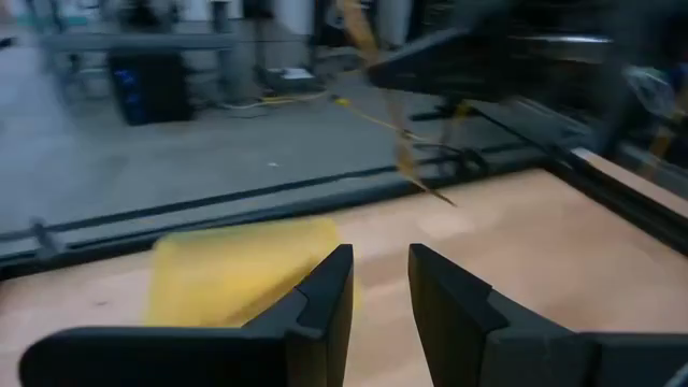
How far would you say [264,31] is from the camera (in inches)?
160.76

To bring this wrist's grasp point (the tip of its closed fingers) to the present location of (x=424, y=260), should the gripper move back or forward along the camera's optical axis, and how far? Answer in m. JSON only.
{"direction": "back", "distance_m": 0.018}

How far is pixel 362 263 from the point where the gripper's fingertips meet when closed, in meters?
0.339

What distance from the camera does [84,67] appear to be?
2.461 m

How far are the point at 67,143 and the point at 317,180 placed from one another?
1.603 m

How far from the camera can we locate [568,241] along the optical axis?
512 millimetres

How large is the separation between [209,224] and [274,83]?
301.8 centimetres

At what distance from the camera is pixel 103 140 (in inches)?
88.45

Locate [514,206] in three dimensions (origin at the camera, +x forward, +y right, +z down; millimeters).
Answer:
(574, 277, 16)

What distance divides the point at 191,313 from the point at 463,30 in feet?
1.151

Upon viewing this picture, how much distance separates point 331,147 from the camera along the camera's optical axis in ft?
8.200

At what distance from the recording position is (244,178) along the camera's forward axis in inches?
80.80

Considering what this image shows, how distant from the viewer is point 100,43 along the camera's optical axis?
89.05 inches

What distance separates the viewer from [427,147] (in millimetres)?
2768

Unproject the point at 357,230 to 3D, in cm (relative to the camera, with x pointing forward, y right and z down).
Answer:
(49.4, 1.4, 4.7)

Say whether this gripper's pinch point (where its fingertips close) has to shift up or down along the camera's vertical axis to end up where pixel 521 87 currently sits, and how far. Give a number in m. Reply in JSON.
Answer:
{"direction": "up", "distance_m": 0.082}

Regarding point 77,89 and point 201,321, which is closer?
point 201,321

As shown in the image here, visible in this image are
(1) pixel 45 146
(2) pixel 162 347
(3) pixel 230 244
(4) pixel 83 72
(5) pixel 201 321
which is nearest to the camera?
(2) pixel 162 347

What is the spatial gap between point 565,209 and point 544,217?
58 mm

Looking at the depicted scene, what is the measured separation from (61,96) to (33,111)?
0.814 feet

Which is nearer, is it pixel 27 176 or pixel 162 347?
pixel 162 347

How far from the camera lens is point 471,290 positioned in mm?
73

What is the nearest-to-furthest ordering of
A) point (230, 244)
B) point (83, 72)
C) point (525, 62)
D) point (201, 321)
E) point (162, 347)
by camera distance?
1. point (162, 347)
2. point (525, 62)
3. point (201, 321)
4. point (230, 244)
5. point (83, 72)

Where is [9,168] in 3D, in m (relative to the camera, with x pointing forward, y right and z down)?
(1.911, -1.874, -0.162)

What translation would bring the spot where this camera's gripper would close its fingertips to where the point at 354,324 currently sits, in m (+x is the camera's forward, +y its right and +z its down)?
(0.261, -0.003, 0.116)

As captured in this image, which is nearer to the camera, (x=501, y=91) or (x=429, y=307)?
(x=429, y=307)

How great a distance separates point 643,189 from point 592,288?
33.5 cm
